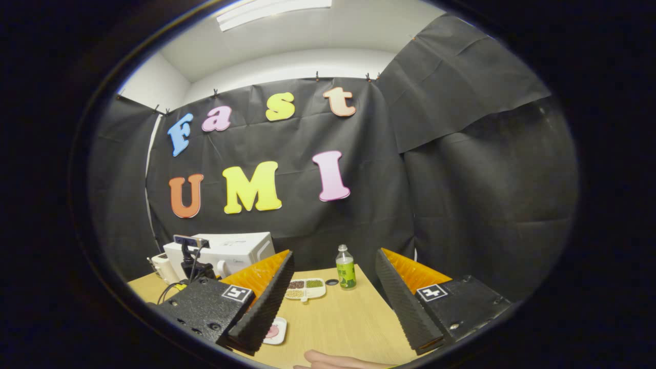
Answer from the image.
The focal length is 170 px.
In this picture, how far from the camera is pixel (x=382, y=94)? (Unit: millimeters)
926 millimeters
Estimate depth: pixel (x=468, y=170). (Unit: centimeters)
45.9 centimeters
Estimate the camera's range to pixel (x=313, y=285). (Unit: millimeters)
561 millimeters
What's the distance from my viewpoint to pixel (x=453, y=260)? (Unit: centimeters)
52.0 centimeters
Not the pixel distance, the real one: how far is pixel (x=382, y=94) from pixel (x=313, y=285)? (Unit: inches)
52.3 inches
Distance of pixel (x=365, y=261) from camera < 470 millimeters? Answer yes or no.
No
